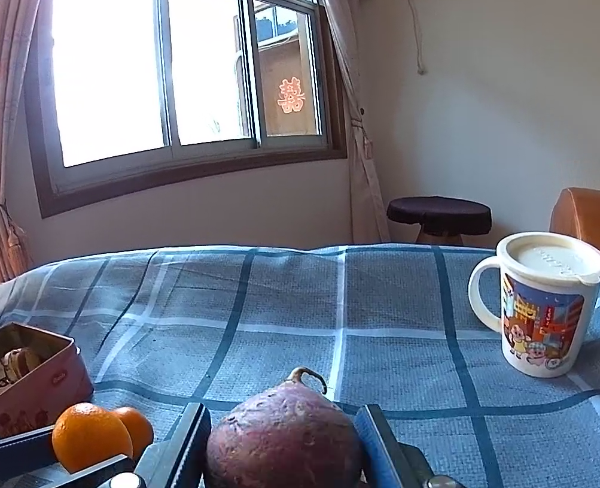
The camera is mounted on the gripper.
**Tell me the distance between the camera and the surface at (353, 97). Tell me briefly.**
The surface at (353, 97) sits about 2.25 m away.

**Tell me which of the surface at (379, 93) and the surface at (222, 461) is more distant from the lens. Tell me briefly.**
The surface at (379, 93), I'd say.

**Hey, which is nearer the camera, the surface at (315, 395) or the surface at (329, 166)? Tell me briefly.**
The closer one is the surface at (315, 395).

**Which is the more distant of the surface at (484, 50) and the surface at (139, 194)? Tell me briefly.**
I think the surface at (484, 50).

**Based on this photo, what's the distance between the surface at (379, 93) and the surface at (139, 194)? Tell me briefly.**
I'd say 1.83 m.

